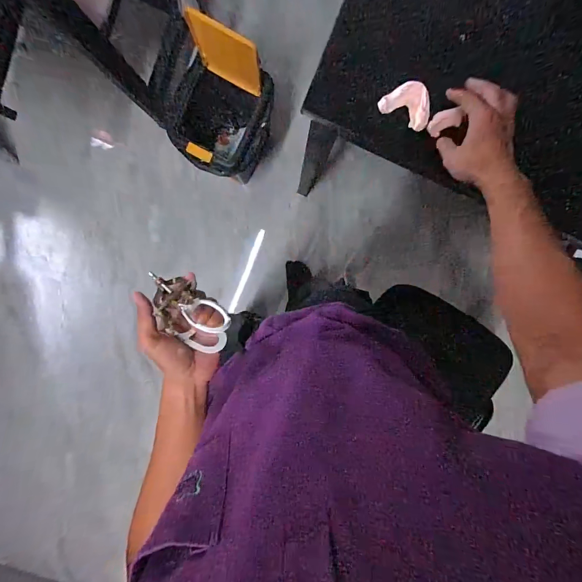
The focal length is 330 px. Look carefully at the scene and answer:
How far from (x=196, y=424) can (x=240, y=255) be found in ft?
3.345

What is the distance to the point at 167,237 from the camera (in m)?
1.362

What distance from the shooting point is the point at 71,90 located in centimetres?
117.0

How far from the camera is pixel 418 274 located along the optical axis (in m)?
1.283

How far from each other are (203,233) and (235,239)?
138 millimetres

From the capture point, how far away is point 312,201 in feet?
4.216

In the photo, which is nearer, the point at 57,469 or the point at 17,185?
the point at 17,185

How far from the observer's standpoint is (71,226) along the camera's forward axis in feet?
4.324

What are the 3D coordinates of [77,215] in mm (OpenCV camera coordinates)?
(-856, -304, 1319)

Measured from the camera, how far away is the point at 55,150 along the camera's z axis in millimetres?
1243

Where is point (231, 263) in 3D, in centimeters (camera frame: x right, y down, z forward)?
(-25.0, -11.6, 137.4)

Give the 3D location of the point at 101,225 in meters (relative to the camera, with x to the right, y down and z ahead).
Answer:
(-0.771, -0.266, 1.335)

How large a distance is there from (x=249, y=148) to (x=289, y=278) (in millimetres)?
533

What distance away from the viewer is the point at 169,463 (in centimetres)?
38.8

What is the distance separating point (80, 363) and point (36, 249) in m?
0.504

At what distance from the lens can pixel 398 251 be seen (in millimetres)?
1306

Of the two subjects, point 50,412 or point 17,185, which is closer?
point 17,185

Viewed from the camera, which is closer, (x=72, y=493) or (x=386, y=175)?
(x=386, y=175)

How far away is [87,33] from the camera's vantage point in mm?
749

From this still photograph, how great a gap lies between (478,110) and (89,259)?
140.5cm

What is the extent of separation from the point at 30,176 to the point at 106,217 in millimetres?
286
